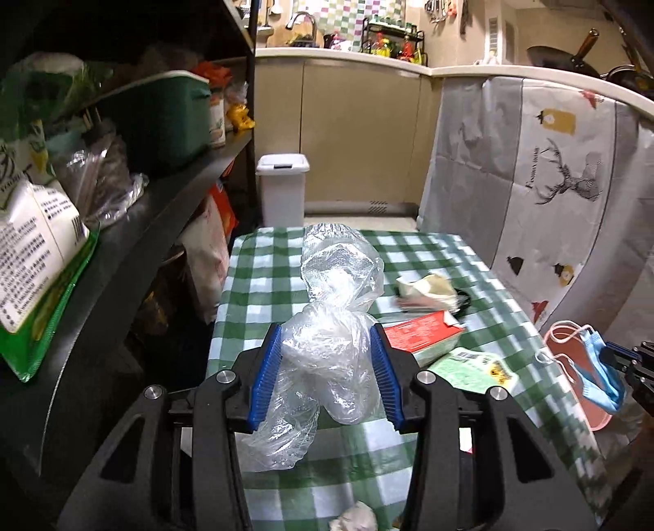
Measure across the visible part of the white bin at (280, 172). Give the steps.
Actual size ≈ 16.0 cm
Edge pixels: (260, 190), (304, 190)
Size in pixels = 304 − 260 = 44 px
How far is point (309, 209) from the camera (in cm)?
122.2
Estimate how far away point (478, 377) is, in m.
0.21
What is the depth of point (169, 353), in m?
0.42
